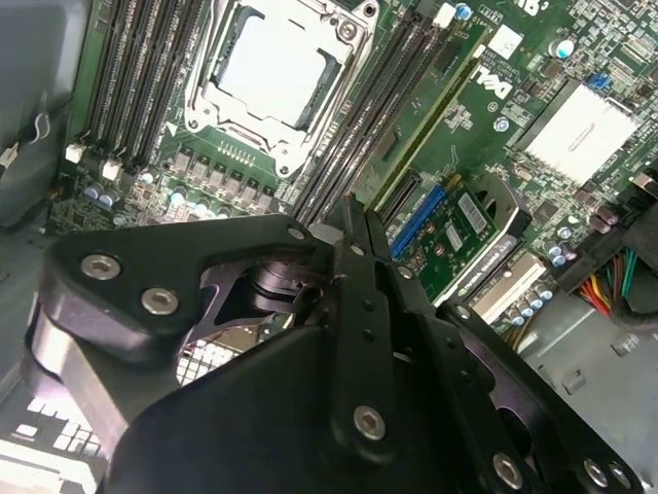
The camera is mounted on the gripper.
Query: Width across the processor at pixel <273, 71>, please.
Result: approximately 4.5 centimetres
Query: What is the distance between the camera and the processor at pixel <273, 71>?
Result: approximately 20.3 centimetres
